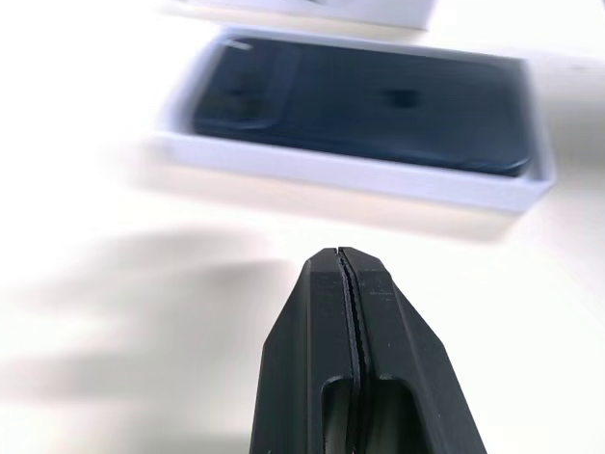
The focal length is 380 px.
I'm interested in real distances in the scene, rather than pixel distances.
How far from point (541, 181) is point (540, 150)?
19mm

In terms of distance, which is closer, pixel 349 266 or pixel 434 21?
pixel 349 266

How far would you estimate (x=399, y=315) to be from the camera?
6.7cm

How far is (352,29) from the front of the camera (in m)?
0.251

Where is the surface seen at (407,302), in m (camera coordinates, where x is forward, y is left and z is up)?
(0.071, -0.020, -0.014)

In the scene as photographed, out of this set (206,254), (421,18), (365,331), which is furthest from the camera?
(421,18)

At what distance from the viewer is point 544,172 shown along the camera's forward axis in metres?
0.178

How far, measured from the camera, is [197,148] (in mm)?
180

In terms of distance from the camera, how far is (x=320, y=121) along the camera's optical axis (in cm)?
17.3

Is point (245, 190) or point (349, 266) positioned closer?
point (349, 266)

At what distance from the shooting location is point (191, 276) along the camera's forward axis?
0.498 feet

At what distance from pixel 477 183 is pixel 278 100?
3.86 inches

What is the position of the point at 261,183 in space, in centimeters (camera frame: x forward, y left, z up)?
(17.7, 1.9, 2.0)

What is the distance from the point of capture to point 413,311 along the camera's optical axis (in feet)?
0.230

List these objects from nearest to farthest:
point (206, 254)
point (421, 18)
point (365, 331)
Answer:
point (365, 331)
point (206, 254)
point (421, 18)

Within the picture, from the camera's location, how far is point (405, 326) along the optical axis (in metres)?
0.066

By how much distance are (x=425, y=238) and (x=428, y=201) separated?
0.065 ft

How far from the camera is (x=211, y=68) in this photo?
19.5 centimetres

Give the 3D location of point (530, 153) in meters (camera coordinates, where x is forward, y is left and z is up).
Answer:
(0.167, -0.102, 0.033)

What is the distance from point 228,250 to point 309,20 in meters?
0.182

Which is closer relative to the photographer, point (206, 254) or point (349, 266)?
point (349, 266)

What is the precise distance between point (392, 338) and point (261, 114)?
0.138m

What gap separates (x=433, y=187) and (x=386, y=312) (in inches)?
4.51
